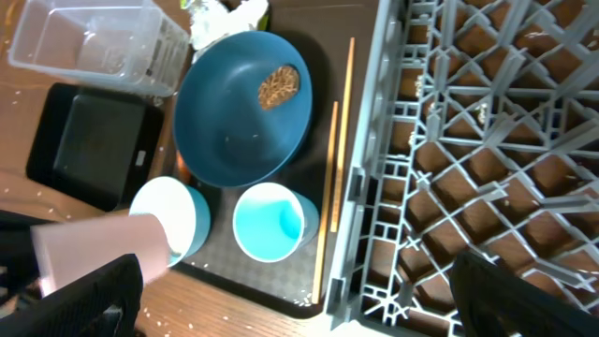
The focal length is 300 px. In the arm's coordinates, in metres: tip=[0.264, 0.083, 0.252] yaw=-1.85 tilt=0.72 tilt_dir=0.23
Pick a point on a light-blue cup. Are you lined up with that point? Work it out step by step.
Light-blue cup: pixel (275, 214)
Spot straight below the gripper: (389, 240)
Gap right in the image ≈ -0.124 m
Gap up in the image ≈ 0.027 m
Image right, in the arm's axes = (cos(yaw), sin(yaw)) = (cos(-1.85), sin(-1.85)) = (-0.276, -0.961)
Image up, in the arm's axes = (-sin(yaw), cos(yaw)) = (0.961, -0.276)
Move = gap right · image right + gap up · image up = -0.124 · (-0.276, -0.961) + 0.027 · (0.961, -0.276) = (0.060, 0.112) m
Goal = tip + move = (0.264, 0.083) + (0.060, 0.112) = (0.324, 0.195) m
Distance to move = √(0.060² + 0.112²) = 0.127 m
Lined up (within 0.02 m)? 0.127 ≥ 0.02, so no
